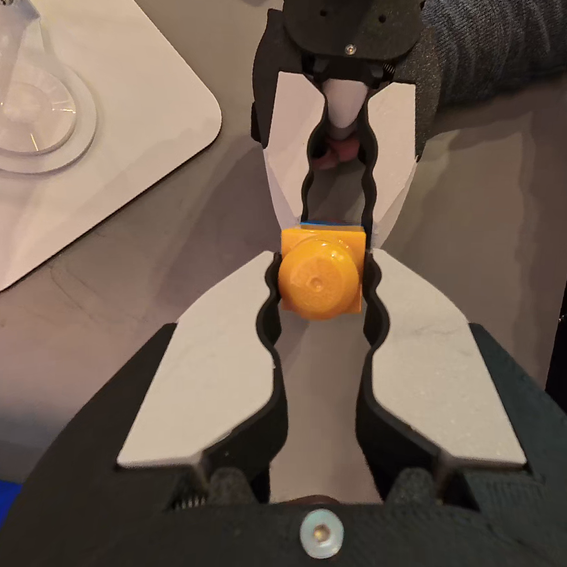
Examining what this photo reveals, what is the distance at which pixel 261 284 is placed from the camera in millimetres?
109

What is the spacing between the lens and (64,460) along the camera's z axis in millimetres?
66

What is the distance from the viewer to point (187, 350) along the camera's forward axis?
0.087 metres

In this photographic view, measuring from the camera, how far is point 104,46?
11.08 inches

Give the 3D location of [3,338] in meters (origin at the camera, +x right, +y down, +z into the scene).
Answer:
(-0.183, 0.037, 0.261)

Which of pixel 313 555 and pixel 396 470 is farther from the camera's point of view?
pixel 396 470

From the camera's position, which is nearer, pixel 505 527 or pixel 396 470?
pixel 505 527

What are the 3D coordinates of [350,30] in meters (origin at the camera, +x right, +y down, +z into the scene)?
(0.036, -0.130, 0.181)

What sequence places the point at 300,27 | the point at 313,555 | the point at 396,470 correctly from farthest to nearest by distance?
the point at 300,27, the point at 396,470, the point at 313,555

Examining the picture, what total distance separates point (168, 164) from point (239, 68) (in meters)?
0.101

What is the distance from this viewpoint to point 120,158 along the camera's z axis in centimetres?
27.7

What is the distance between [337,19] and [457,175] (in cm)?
20.1

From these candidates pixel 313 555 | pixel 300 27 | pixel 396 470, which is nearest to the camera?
pixel 313 555

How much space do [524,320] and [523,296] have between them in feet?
0.077

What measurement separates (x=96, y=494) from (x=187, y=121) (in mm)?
280

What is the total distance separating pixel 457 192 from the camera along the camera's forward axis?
0.321 metres

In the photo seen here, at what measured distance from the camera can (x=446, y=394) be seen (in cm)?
7.0

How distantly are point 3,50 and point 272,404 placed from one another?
1.059 ft

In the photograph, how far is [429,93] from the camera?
0.180 metres

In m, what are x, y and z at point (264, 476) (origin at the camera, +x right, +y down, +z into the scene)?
(-0.012, 0.148, 0.275)

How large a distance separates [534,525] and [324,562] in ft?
0.106

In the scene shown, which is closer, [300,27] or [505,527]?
[505,527]

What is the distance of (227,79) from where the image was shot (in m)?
0.297
